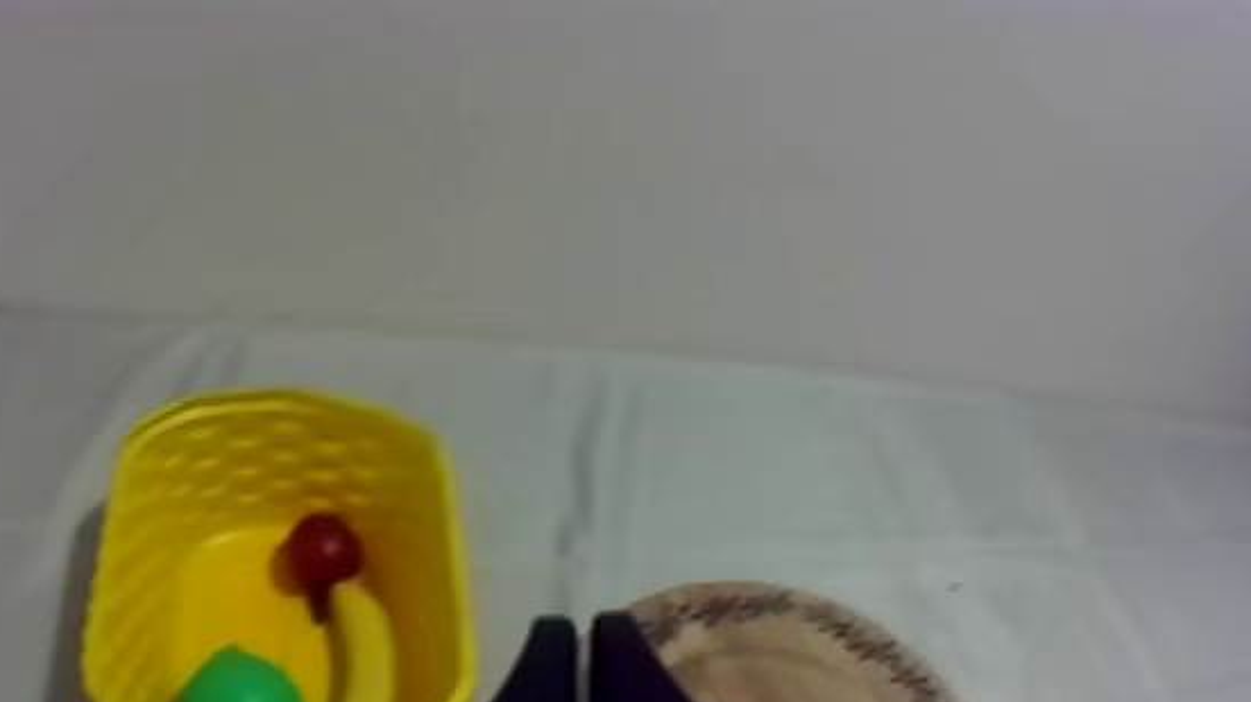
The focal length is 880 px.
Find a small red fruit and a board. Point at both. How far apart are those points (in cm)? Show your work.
Small red fruit: at (327, 549), depth ≈ 53.1 cm
Board: at (803, 700), depth ≈ 58.1 cm
Difference across the image ≈ 33.6 cm
Depth difference = 58.1 - 53.1 = 5.0 cm
Total distance = √(difference across the image² + depth difference²) = √(33.6² + 5.0²) = 34.0 cm
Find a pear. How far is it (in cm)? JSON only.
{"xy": [239, 700], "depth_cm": 42.2}
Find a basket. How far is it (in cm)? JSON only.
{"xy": [268, 420], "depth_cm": 52.6}
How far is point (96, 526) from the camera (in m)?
0.549
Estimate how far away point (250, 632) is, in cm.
52.0
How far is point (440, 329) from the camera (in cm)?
77.7
